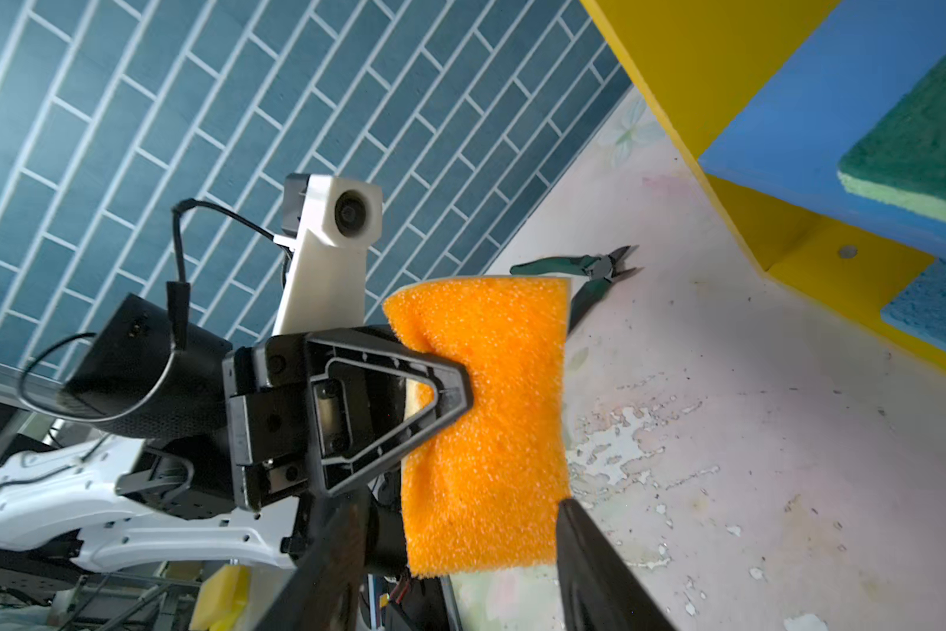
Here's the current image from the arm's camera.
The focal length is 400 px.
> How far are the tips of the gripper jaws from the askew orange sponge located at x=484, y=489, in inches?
Around 1.5 inches.
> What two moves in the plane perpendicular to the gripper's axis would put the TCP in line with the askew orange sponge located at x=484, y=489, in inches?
Right: 0.5 inches; down: 1.0 inches.
